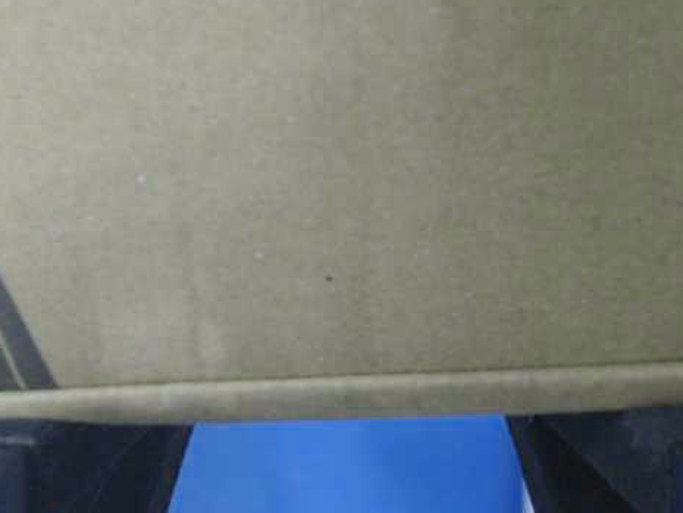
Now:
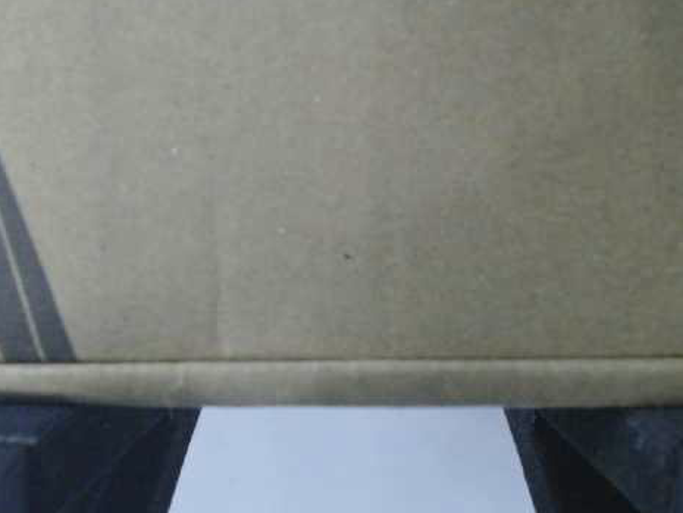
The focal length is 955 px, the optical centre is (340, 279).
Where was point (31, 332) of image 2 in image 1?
moved
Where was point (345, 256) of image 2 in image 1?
moved
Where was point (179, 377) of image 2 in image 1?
moved
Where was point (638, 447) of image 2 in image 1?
on the gripper
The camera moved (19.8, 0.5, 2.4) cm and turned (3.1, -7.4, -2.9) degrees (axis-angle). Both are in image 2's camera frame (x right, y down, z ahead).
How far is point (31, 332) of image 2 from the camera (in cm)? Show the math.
Same point in image 1: it moved, so can't triangulate
Depth ≈ 9.9 cm
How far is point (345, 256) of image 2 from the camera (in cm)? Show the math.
Same point in image 1: it moved, so can't triangulate
Depth ≈ 9.3 cm
